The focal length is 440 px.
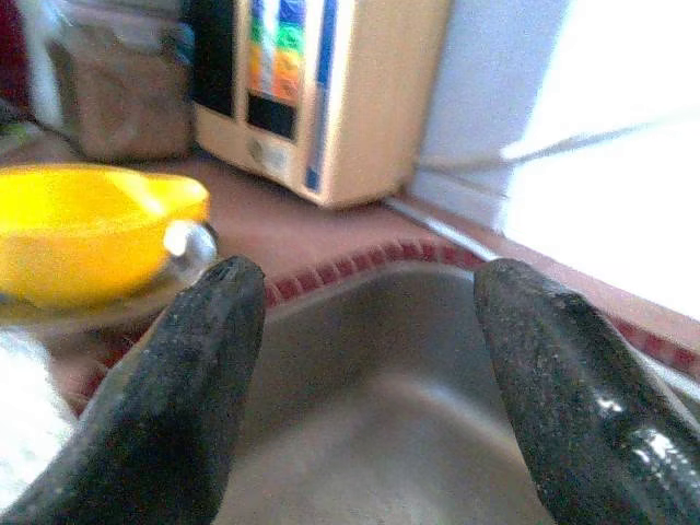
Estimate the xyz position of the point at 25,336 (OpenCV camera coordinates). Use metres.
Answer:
(-0.135, 0.034, 0.183)

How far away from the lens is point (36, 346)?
183 millimetres

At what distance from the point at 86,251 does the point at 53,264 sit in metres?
0.02

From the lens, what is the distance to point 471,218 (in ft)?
1.53

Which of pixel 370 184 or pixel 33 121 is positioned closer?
pixel 370 184

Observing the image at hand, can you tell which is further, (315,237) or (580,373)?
(315,237)

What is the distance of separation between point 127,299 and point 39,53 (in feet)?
1.40

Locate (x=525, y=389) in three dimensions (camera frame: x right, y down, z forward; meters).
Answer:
(0.031, 0.023, 0.075)

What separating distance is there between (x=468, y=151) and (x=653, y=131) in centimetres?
16.0

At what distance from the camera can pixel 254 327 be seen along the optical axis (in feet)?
0.29

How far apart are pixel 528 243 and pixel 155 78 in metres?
0.40

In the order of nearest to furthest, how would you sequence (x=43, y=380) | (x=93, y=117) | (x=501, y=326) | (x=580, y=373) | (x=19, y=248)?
(x=580, y=373) → (x=501, y=326) → (x=43, y=380) → (x=19, y=248) → (x=93, y=117)

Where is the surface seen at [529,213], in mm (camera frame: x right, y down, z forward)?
(177, -41, 423)

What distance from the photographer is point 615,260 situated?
0.38m

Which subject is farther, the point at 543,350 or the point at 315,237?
the point at 315,237

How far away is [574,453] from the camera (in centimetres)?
6.1

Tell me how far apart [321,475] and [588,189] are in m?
0.33

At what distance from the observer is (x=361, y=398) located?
16.21 inches

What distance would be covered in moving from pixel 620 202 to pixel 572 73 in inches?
4.62

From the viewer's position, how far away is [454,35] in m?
0.44

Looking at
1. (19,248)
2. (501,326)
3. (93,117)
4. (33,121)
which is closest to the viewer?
(501,326)

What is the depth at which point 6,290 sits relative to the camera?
210 millimetres

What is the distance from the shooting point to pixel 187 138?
48.3cm
